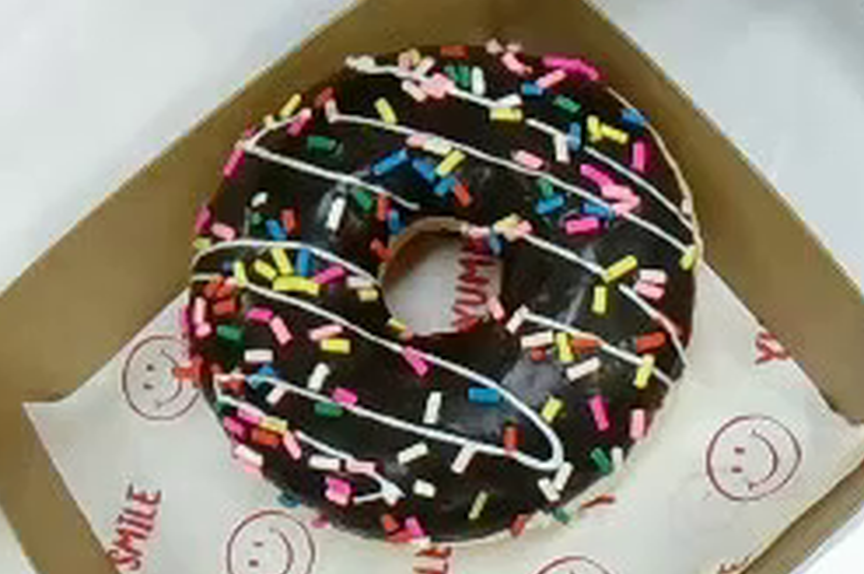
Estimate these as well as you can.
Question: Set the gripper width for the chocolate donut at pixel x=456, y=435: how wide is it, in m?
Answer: 0.088 m.

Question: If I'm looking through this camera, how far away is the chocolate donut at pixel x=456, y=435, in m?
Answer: 0.207 m.

